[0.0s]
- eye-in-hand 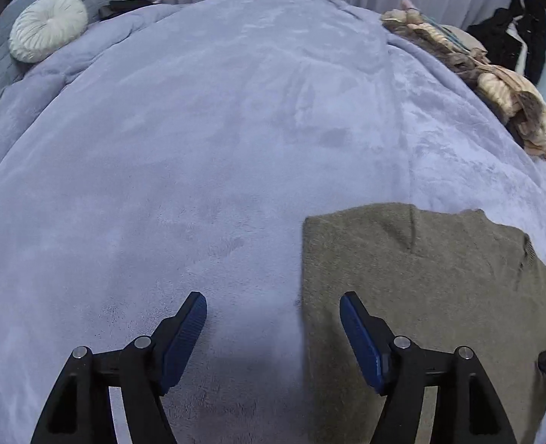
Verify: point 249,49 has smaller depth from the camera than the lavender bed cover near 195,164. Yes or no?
no
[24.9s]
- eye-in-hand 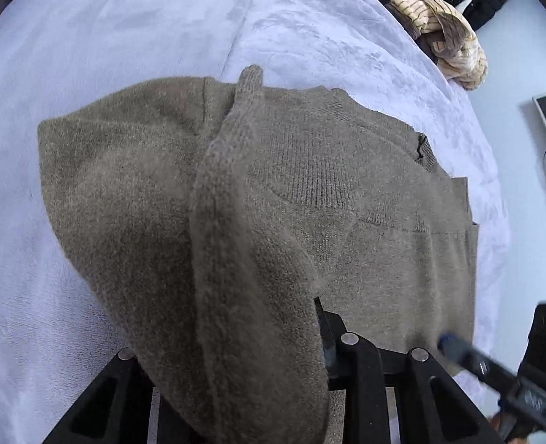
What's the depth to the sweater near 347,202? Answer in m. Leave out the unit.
0.141
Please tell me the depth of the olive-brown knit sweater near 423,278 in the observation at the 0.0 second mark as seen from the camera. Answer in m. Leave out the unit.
0.154
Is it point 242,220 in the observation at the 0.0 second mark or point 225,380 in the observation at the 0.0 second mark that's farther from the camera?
point 242,220 in the observation at the 0.0 second mark
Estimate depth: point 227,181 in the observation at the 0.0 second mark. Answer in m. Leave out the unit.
0.175
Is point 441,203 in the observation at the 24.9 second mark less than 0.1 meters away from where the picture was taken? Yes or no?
no
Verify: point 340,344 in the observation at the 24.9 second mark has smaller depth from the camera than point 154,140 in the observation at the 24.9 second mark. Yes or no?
yes
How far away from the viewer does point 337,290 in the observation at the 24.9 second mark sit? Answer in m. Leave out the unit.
0.136
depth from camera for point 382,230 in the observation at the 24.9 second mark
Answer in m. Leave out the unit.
0.160
